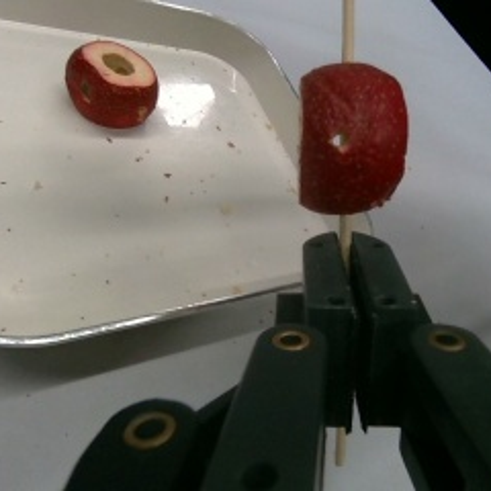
I'm about to grab the red cored fruit near (111, 78). How wide is it, in millimeters? Roughly is fine. Digits only.
=> 31
Please compute the straight-line distance between the white tray near (99, 230) and the red cored fruit near (111, 78). Report lengths in millimeters. Roughly is fine. Digits only.
=> 54
